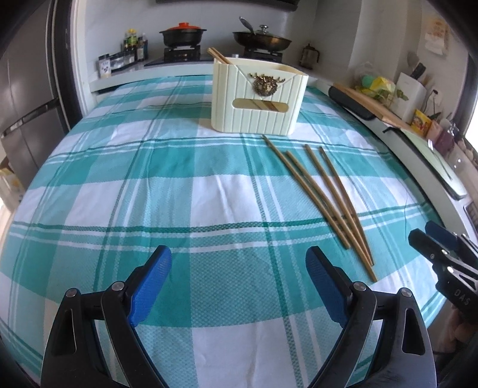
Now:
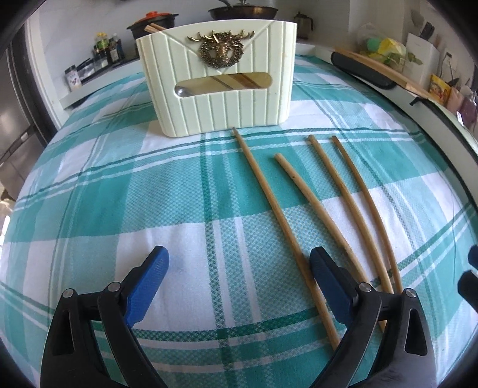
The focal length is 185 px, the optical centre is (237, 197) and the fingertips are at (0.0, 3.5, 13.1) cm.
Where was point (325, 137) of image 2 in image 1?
[315, 146]
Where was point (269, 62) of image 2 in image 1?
[289, 98]
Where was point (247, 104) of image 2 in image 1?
[271, 120]
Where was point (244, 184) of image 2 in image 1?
[270, 162]
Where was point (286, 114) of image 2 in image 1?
[292, 130]
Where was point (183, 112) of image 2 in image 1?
[233, 118]
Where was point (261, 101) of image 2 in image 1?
[280, 120]
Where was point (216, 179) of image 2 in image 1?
[253, 157]
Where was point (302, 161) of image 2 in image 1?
[300, 156]
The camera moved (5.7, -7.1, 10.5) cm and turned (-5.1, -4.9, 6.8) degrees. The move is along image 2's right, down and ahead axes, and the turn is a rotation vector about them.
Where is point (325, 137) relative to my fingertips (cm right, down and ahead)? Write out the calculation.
Match in image 1: (315, 146)
Lens distortion: too large to triangulate
Estimated depth ≈ 18.9 cm
Right of the camera ≈ 10.2 cm
Down from the camera ≈ -7.0 cm
From the fingertips = (right, down, depth) − fingertips = (10.2, -7.0, 18.9) − (0.0, 3.5, 13.1) = (10.2, -10.5, 5.8) cm
If I closed now, would that point be between the fingertips? no
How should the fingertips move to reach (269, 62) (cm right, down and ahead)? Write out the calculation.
Match in image 1: (289, 98)
Lens distortion: too large to triangulate
Estimated depth ≈ 14.0 cm
Right of the camera ≈ 3.1 cm
Down from the camera ≈ -13.0 cm
From the fingertips = (right, down, depth) − fingertips = (3.1, -13.0, 14.0) − (0.0, 3.5, 13.1) = (3.1, -16.5, 0.9) cm
If I closed now, would that point be between the fingertips? no
